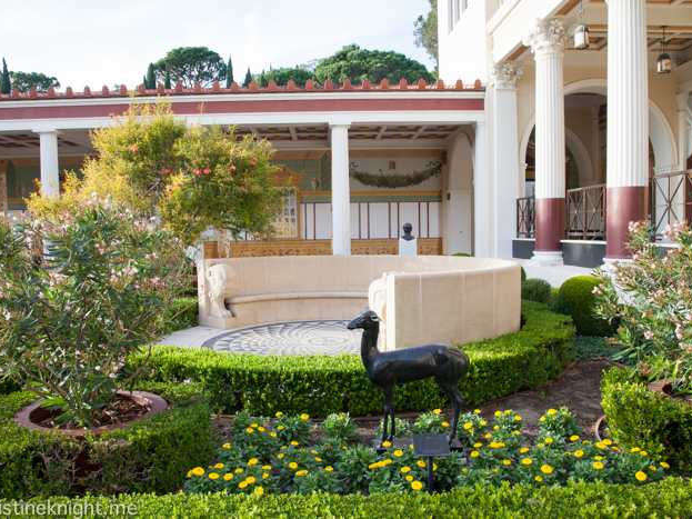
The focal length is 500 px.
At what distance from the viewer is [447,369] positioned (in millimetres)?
3497

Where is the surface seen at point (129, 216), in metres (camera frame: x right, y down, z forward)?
(-1.55, -0.31, 3.56)

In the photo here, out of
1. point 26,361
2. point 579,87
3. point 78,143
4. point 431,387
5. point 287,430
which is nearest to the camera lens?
point 26,361

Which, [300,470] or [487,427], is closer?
[300,470]

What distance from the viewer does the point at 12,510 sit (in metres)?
2.43

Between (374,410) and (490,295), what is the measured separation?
7.10ft

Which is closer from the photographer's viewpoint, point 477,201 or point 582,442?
point 582,442

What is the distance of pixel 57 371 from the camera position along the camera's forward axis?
3.40 meters

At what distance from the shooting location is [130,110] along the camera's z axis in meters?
10.8

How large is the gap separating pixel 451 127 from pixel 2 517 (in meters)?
16.6

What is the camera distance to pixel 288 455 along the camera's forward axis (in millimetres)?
3556

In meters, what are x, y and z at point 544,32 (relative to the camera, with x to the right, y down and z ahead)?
(4.37, -4.99, 11.25)

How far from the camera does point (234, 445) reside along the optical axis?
370 centimetres

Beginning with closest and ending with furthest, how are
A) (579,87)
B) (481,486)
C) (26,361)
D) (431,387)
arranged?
(481,486)
(26,361)
(431,387)
(579,87)

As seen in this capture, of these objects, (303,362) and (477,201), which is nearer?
(303,362)

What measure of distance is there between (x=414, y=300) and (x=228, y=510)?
10.9ft

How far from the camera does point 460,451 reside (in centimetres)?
368

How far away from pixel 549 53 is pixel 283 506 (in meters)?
11.6

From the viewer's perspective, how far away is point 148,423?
3.21 metres

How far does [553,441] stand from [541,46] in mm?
10118

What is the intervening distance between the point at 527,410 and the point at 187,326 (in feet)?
18.5

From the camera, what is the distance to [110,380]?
3.23m

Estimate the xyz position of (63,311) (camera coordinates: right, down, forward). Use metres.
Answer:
(-1.86, 0.34, 3.28)
